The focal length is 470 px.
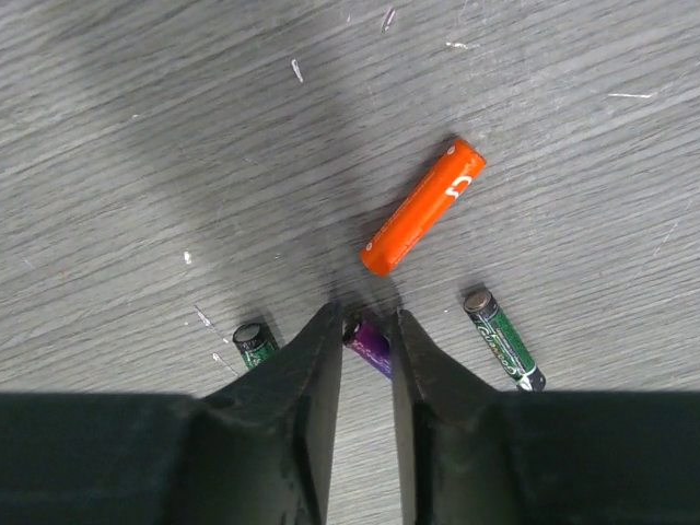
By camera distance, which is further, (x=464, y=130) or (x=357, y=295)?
(x=357, y=295)

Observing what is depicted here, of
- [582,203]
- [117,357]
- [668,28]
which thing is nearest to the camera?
[668,28]

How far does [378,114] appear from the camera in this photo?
12.3cm

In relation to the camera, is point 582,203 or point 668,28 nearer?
point 668,28

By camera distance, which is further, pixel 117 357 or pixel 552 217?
pixel 117 357

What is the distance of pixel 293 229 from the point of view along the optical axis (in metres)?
0.14

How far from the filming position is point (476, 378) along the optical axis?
0.09 m

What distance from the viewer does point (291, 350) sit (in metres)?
0.10

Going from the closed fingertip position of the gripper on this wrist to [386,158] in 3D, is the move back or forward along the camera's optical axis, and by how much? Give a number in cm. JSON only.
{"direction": "back", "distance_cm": 2.1}

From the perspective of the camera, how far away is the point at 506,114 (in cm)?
12.2

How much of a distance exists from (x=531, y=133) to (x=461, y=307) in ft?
0.19

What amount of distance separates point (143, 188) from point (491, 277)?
105 mm

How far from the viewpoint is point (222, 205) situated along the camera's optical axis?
0.14 m

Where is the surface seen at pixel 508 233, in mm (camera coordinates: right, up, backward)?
(47, 9, -139)

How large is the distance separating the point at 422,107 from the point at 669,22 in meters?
0.06

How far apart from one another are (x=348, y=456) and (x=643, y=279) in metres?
0.12

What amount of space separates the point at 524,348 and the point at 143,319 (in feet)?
0.40

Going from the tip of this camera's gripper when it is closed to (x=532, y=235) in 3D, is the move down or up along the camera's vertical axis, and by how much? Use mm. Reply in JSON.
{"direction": "up", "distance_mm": 25}

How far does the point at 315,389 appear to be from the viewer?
83 millimetres

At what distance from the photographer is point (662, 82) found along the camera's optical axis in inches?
4.64

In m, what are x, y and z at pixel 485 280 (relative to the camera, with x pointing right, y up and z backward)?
(0.042, -0.006, -0.146)

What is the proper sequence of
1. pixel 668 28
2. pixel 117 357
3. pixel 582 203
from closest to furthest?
pixel 668 28
pixel 582 203
pixel 117 357

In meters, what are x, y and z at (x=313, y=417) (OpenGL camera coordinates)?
(-0.006, -0.024, -0.074)

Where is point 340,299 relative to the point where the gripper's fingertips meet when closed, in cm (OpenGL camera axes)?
(-0.8, 0.6, -0.1)

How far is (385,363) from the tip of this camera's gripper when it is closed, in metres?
0.02

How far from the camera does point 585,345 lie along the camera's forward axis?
0.521ft

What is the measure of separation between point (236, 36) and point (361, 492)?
0.570 ft
